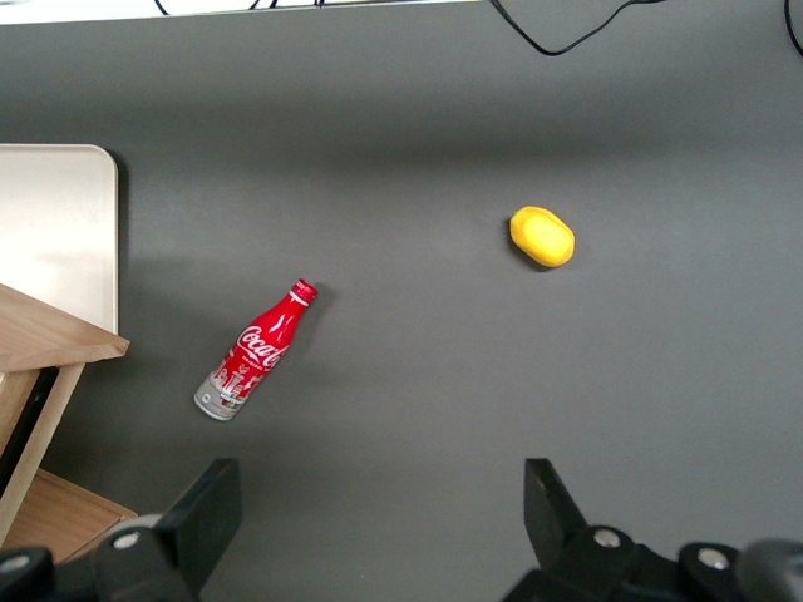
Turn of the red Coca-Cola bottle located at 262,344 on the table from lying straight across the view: 50 deg
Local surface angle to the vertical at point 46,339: 2 deg
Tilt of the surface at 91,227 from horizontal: 0 deg
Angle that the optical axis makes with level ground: 88 deg
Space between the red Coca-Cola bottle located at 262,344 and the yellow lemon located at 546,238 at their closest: 23.7 cm
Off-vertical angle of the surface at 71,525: 2 deg
